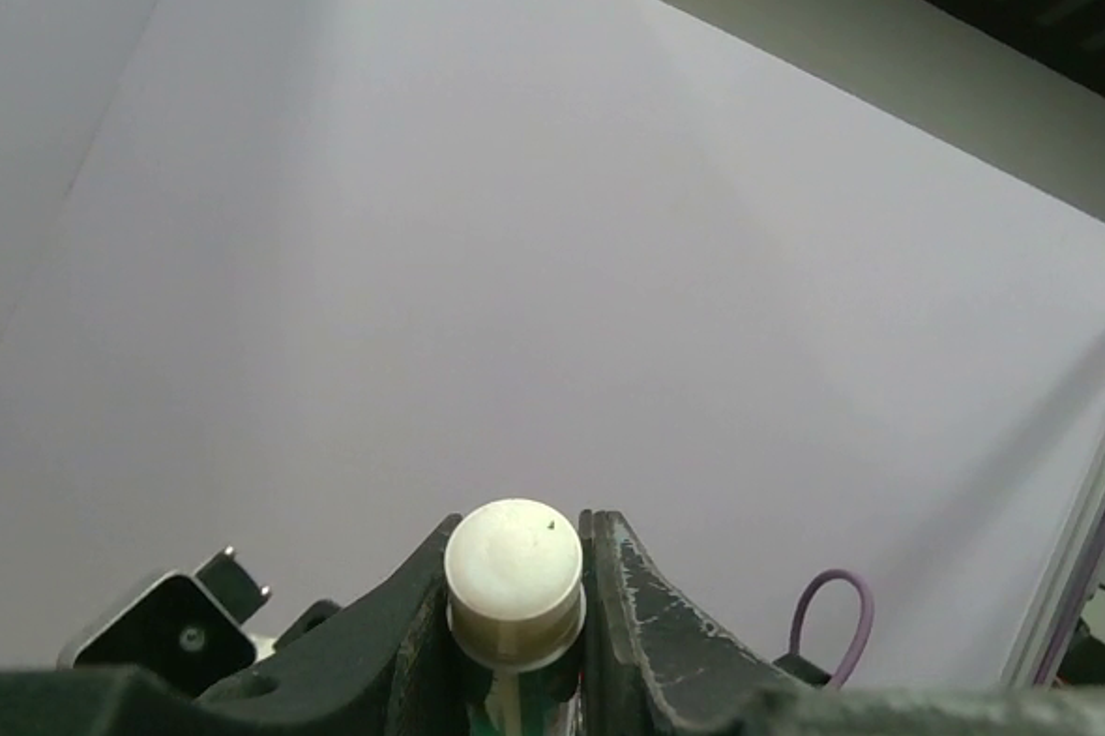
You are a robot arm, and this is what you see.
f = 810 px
In this image, is the small white cylindrical cap narrower than 3.7 cm? yes
Estimate the camera's range to the small white cylindrical cap. (Unit: cm) Reply in plain English. 10.8 cm or so.
